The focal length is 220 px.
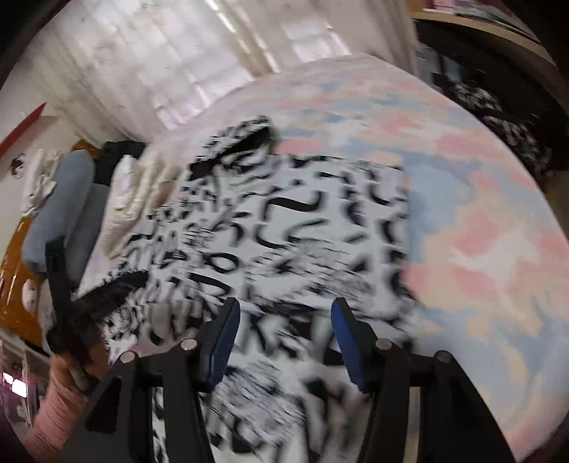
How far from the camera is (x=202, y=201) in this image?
0.473 meters

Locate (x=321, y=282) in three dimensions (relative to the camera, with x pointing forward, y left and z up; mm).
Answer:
(256, -43, -45)

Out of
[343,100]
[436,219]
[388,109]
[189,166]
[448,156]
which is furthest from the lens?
[189,166]

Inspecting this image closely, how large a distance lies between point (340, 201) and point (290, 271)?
0.422 ft

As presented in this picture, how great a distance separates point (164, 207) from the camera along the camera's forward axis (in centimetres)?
52.8

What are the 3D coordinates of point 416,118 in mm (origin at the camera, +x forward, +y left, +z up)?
(347, -282, 272)

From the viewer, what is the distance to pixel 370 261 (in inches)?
9.34

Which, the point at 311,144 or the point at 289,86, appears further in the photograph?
the point at 289,86

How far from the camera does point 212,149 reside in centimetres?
55.3

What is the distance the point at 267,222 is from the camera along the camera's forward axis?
1.163 feet

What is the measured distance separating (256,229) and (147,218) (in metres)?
0.370

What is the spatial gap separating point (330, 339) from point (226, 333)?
0.159 meters

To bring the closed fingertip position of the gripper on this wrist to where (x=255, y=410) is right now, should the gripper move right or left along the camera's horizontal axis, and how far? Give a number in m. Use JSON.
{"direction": "left", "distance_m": 0.036}

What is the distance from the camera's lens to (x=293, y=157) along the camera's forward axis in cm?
41.8

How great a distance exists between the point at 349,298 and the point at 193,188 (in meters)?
0.453

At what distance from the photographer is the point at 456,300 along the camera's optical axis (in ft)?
0.587

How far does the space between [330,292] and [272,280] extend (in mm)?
83

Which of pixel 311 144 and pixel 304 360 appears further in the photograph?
pixel 311 144

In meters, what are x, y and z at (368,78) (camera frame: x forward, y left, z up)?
(0.515, -0.270, 0.540)

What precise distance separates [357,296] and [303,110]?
0.538 metres

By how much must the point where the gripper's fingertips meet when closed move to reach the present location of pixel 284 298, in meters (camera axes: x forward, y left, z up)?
(0.137, 0.003, -0.030)

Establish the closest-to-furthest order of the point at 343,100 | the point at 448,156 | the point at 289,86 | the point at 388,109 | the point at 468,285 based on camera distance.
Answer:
the point at 468,285
the point at 448,156
the point at 388,109
the point at 343,100
the point at 289,86

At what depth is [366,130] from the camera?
38.9cm

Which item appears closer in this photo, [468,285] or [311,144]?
[468,285]

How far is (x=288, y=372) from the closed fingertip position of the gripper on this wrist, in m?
0.134

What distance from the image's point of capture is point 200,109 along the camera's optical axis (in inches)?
45.99

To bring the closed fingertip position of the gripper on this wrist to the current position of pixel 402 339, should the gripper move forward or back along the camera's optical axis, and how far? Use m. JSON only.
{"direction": "forward", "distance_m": 0.051}
